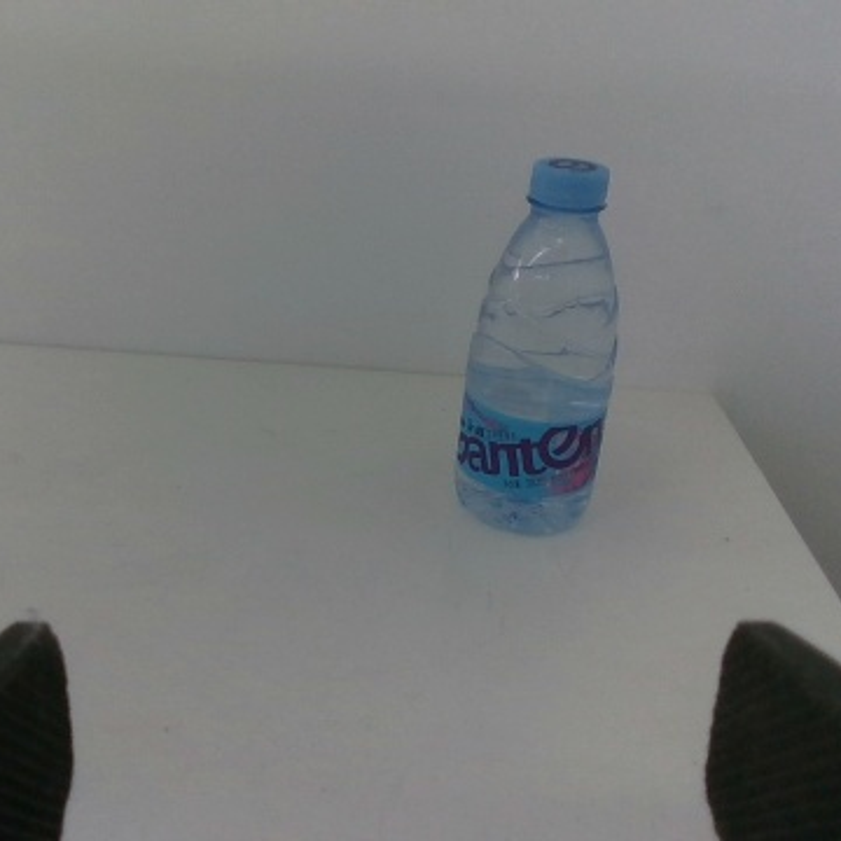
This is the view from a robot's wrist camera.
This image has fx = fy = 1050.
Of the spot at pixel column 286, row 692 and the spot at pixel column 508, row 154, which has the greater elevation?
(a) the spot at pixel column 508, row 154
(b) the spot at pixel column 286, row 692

(a)

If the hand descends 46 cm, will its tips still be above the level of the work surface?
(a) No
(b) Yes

(a)

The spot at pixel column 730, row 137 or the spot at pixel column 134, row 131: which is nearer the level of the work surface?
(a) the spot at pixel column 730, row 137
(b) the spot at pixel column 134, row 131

(b)

